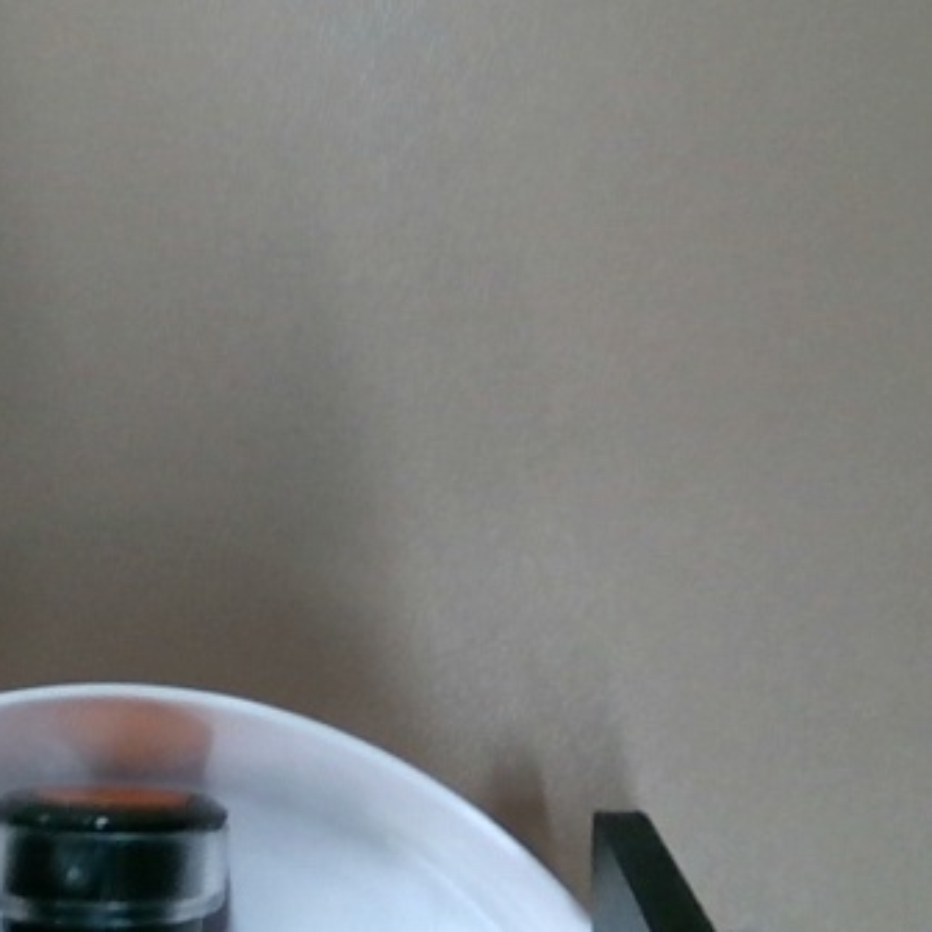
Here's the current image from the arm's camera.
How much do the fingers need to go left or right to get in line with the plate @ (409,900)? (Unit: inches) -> 0.8 inches right.
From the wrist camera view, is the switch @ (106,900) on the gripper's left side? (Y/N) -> Y.
